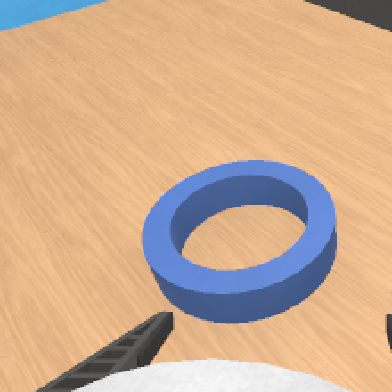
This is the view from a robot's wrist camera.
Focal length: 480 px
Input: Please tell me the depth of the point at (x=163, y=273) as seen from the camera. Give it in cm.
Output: 24.9cm
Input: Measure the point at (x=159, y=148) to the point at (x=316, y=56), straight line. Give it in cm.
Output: 18.7cm
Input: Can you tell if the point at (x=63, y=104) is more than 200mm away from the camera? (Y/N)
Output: Y
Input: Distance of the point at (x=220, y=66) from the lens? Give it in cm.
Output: 47.3cm
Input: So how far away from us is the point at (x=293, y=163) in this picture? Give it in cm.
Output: 33.6cm
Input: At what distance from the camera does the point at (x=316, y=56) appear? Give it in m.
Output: 0.457m
